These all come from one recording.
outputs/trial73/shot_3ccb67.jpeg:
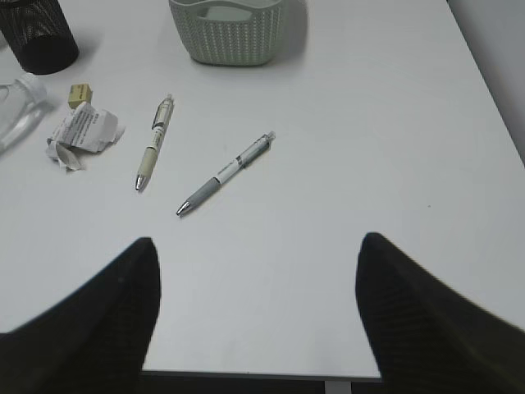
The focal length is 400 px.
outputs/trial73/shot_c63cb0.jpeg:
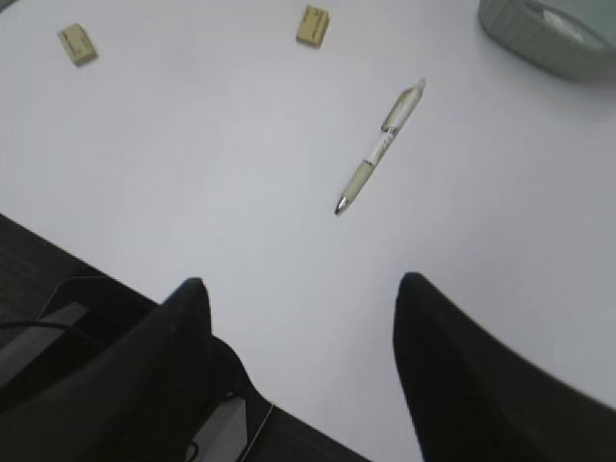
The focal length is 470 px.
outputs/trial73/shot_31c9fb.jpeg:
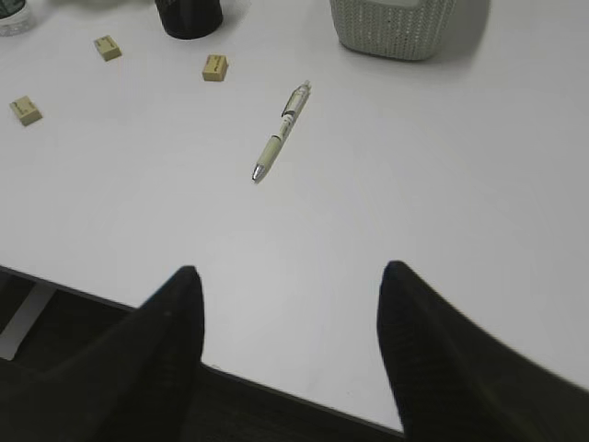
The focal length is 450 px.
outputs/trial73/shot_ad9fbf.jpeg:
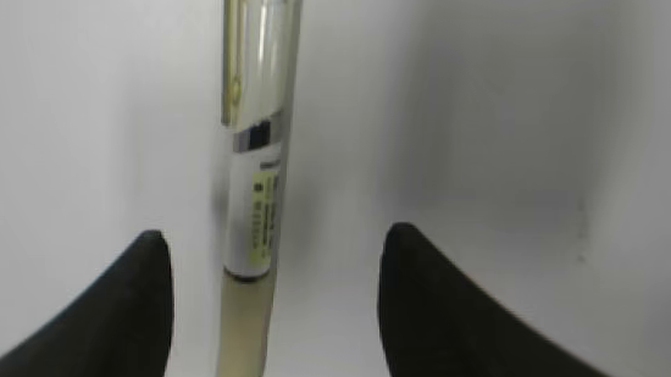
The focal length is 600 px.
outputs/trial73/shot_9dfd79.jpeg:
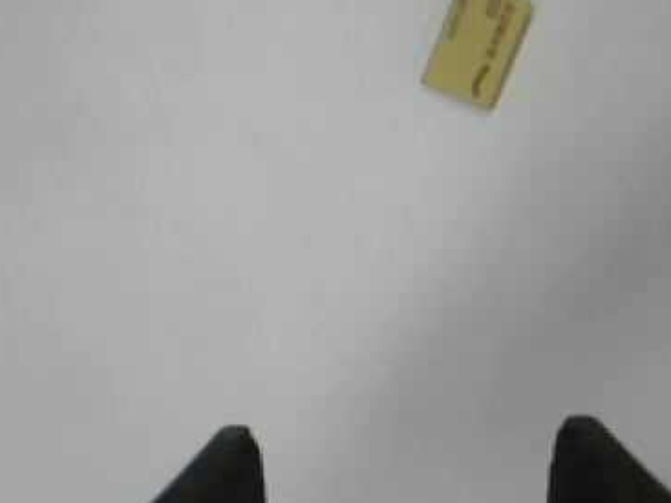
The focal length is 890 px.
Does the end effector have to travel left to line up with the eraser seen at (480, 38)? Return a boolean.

False

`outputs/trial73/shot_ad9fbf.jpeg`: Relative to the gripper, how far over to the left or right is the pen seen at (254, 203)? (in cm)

Left: 0.5 centimetres

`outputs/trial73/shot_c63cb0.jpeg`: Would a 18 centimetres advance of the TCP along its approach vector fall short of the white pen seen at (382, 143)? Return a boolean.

True

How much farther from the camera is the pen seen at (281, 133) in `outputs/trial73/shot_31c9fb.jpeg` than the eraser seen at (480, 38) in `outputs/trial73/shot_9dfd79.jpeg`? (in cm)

20.3 centimetres

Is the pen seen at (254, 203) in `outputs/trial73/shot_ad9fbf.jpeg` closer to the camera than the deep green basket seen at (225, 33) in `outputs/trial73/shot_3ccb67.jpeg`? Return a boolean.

True

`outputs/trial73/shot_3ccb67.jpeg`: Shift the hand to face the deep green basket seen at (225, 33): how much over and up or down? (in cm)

Left: 3.3 centimetres, up: 3.5 centimetres

